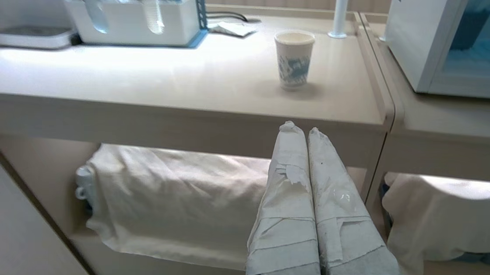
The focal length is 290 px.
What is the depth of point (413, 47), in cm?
55.9
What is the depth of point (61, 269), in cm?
96.4
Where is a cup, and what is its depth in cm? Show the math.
Pixel: (294, 58)
Opposite edges: (294, 30), (298, 86)
Span in pixels = √((298 - 294)² + (86 - 30)²) = 56 px
Real span ≈ 10.6 cm
Depth = focal length × real span / span in pixels = 290 × 10.6 / 56 = 54.9 cm
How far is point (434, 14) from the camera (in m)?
0.475
